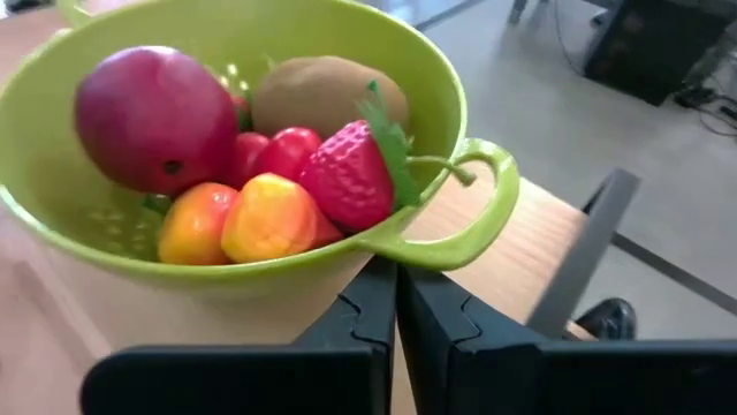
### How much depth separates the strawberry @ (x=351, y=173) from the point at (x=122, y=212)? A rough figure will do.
Approx. 0.04 metres

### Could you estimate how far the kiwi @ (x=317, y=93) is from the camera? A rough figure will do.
Approx. 0.16 metres

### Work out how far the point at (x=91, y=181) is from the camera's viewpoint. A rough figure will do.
Approx. 0.15 metres

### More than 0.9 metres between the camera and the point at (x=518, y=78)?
Yes

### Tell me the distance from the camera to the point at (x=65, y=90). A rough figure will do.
Approx. 0.15 metres

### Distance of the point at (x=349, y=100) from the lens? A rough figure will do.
Approx. 0.15 metres

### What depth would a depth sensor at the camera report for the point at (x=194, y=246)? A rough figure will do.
Approx. 0.13 metres

